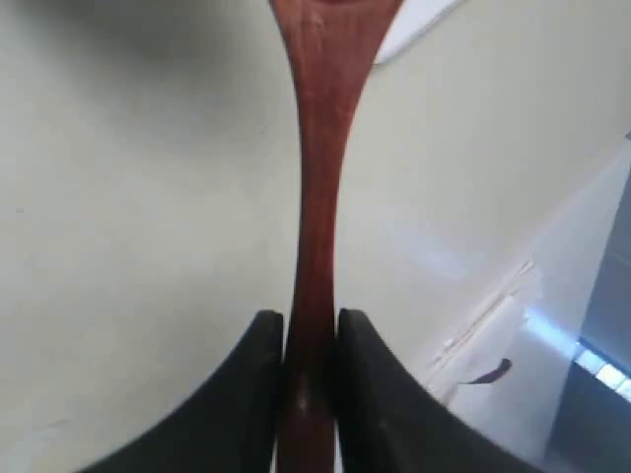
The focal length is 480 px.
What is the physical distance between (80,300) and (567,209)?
55.8 cm

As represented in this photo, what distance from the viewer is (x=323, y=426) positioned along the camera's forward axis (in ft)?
0.337

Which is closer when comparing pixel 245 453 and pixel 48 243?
pixel 245 453

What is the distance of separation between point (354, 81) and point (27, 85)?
126 mm

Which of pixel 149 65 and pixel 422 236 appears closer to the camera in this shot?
pixel 149 65

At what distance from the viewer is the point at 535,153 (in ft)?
1.498

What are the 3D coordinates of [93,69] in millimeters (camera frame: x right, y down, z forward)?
(-79, -52, 175)

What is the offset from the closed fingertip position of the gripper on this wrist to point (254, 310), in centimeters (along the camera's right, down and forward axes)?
(-3.7, 2.8, 18.6)

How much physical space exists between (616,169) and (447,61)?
0.464 meters

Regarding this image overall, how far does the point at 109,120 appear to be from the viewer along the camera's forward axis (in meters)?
0.188

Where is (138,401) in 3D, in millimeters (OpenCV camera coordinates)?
(-100, 106, 280)

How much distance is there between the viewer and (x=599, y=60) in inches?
17.51

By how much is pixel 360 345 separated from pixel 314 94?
0.050m

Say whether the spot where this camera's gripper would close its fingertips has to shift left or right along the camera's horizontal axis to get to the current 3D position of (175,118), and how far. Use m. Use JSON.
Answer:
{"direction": "left", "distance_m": 0.058}

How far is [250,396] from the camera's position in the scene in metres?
0.078

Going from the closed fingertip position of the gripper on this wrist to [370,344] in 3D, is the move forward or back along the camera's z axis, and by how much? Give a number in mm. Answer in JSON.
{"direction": "back", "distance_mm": 23}

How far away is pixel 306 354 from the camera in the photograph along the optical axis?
0.101 metres

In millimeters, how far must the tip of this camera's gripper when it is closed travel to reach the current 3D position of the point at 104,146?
124

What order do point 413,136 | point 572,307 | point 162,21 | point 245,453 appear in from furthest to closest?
point 572,307 > point 413,136 > point 162,21 > point 245,453

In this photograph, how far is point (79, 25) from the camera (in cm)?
16.5

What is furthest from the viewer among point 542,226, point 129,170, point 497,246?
point 542,226

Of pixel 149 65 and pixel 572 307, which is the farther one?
pixel 572 307

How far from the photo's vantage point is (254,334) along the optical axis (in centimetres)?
10.1

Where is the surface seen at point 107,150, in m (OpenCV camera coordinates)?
(-0.082, -0.026, 0.194)

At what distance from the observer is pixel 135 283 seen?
23.6cm

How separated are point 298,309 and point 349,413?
0.022 m

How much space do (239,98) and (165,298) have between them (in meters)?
0.111
